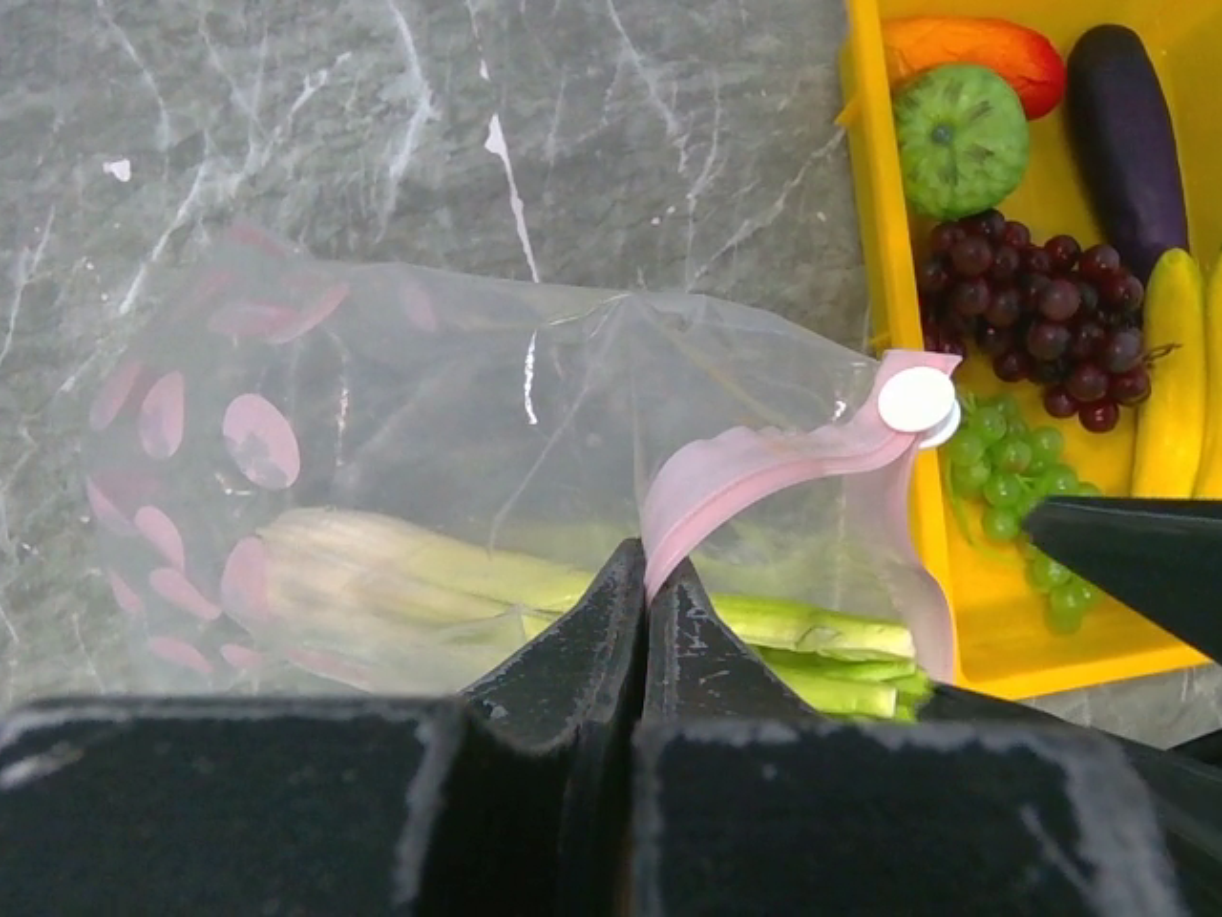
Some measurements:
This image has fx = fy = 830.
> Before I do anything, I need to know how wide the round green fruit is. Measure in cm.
6.0 centimeters
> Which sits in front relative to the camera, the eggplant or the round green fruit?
the round green fruit
